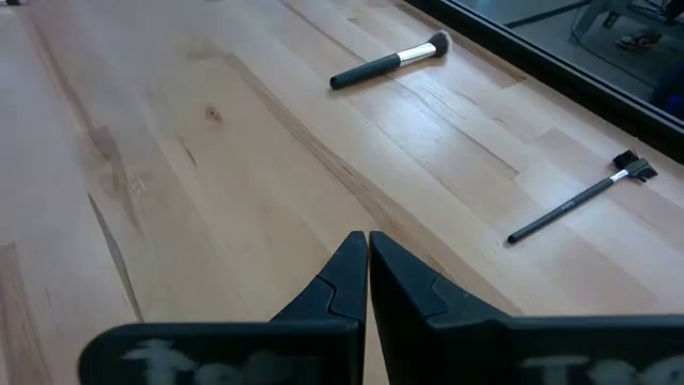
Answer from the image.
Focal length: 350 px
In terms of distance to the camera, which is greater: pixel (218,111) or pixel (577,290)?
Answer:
pixel (218,111)
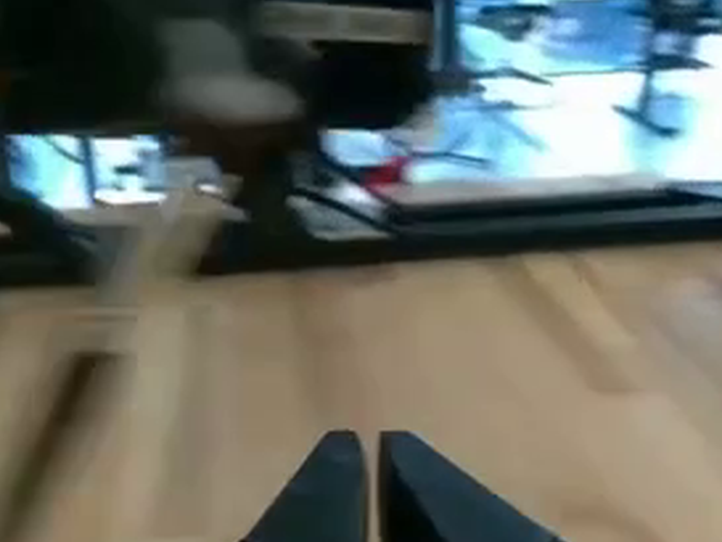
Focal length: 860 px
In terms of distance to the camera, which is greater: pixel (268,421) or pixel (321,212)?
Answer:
pixel (321,212)
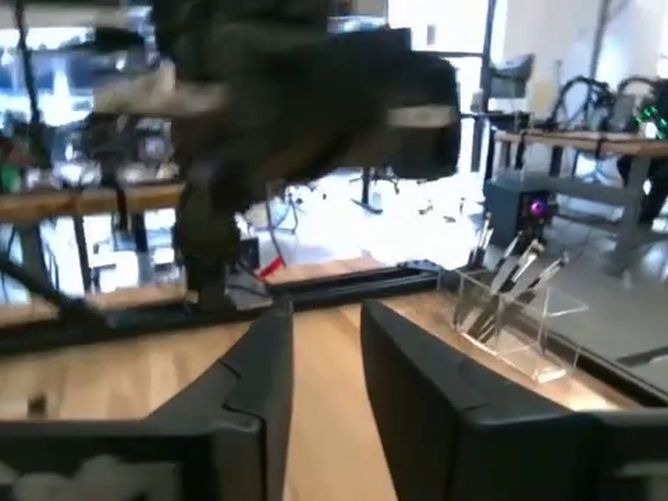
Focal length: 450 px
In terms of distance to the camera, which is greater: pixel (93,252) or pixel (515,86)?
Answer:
pixel (515,86)
